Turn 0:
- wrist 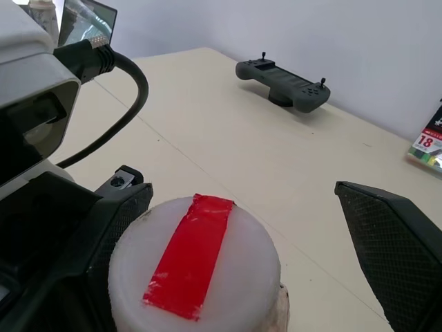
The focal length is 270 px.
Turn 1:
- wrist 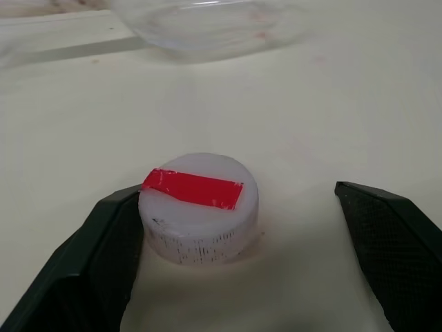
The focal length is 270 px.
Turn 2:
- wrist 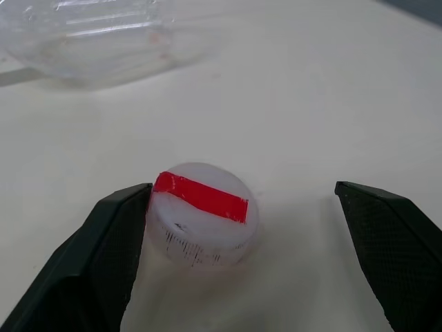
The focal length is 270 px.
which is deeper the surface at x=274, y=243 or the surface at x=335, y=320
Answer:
the surface at x=274, y=243
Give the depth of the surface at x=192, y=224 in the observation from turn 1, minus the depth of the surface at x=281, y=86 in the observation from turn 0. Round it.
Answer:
-47 centimetres
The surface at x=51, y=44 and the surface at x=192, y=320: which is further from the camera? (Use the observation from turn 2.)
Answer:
the surface at x=51, y=44
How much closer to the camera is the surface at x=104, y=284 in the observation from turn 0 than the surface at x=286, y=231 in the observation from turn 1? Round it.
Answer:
3 centimetres
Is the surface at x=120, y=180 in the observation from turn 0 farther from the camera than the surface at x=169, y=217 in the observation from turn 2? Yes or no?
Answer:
yes
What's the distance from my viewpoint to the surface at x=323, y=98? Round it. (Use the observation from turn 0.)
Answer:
52 centimetres
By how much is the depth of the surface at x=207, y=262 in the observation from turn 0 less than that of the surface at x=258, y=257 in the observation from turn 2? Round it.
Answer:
4 centimetres
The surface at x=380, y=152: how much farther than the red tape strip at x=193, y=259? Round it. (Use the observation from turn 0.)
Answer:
43 centimetres
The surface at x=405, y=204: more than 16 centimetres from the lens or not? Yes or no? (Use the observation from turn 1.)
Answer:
no
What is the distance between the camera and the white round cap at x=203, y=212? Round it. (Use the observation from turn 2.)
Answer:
9 centimetres
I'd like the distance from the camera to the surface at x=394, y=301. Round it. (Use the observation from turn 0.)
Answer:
7 centimetres
